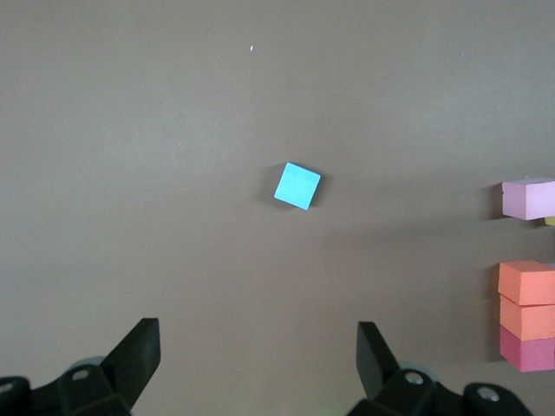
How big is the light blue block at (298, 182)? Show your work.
Physical size ≈ 6.2 cm
Edges: (290, 204), (304, 168)
Size in pixels = √((304 − 290)² + (204 − 168)²) = 39 px
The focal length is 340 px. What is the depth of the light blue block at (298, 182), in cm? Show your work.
Distance = focal length × physical size / size in pixels = 340 × 6.2 / 39 = 54.1 cm
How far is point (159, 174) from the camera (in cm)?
60.9
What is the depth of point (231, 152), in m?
0.600
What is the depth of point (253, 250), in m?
0.628
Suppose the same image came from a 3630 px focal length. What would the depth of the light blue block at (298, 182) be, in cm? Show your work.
Distance = focal length × physical size / size in pixels = 3630 × 6.2 / 39 = 577.1 cm
